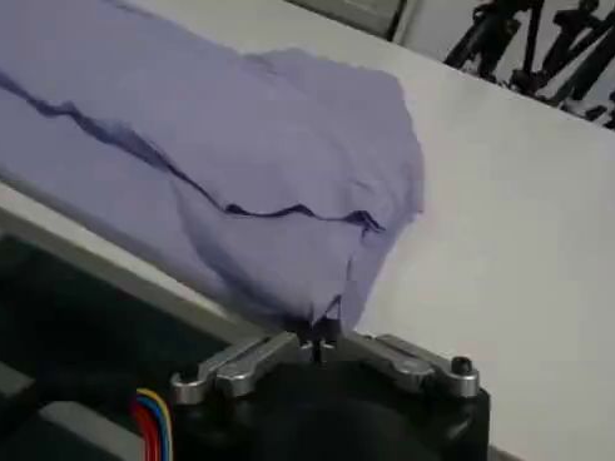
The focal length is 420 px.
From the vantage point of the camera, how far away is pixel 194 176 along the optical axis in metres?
0.305

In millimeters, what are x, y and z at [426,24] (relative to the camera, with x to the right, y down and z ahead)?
(374, -649, 1318)

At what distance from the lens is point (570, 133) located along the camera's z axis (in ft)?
1.961

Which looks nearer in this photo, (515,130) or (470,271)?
(470,271)

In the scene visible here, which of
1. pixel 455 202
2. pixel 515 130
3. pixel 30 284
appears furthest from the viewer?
pixel 30 284

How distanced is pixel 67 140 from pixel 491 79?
1.020 metres

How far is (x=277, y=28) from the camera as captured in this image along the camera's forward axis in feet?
1.964

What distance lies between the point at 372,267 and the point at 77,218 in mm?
201

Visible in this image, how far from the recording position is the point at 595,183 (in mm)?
501

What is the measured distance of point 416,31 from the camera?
134.1 cm

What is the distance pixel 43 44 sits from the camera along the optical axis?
1.277ft

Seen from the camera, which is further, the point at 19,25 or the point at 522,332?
the point at 19,25

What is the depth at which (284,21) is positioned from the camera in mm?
623

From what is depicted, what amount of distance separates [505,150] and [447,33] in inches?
38.87

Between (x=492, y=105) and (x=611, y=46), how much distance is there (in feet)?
2.244

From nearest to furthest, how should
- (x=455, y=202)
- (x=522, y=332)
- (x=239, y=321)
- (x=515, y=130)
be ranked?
(x=239, y=321) → (x=522, y=332) → (x=455, y=202) → (x=515, y=130)

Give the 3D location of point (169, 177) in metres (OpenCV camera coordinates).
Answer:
(-0.102, -0.039, 0.306)

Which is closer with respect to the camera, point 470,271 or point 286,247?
point 286,247

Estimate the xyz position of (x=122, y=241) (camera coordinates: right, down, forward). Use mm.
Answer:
(-117, 7, 259)

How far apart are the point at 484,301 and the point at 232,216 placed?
194 mm

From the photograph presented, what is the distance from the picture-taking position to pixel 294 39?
582 millimetres

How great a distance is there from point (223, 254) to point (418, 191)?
20.1cm

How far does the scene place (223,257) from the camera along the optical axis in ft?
0.845
